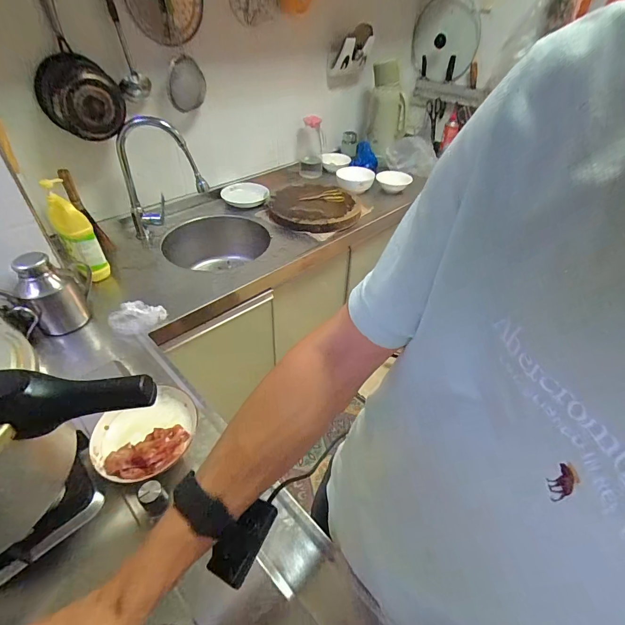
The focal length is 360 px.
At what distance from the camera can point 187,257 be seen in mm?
1335

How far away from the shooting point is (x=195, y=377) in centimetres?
102.2

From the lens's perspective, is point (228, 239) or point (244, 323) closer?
point (244, 323)

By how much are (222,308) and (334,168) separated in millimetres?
942

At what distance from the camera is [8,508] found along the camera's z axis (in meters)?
0.458

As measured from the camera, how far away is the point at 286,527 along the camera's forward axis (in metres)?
0.566

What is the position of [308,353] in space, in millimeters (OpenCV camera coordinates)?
(-3, 38, 336)

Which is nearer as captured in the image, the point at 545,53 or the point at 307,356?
the point at 545,53

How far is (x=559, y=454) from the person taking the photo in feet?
0.840

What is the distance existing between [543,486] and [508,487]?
0.031 metres

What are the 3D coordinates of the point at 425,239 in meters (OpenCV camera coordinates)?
(0.089, -0.058, 0.282)

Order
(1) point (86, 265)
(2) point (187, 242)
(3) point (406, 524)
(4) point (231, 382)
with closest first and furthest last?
1. (3) point (406, 524)
2. (1) point (86, 265)
3. (4) point (231, 382)
4. (2) point (187, 242)

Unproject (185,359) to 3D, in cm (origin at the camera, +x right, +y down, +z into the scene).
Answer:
(-35.3, 13.1, 98.6)

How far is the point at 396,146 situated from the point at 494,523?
159.6 centimetres

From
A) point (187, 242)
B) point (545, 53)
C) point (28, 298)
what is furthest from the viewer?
point (187, 242)

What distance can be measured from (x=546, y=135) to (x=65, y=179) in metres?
1.151

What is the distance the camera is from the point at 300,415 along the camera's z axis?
12.98 inches

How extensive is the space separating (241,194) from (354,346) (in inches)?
46.09

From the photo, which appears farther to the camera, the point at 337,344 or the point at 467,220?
the point at 337,344

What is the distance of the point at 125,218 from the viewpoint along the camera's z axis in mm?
1171

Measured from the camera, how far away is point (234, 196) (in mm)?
1367

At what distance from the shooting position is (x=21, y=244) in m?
0.768

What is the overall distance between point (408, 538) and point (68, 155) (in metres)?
1.145
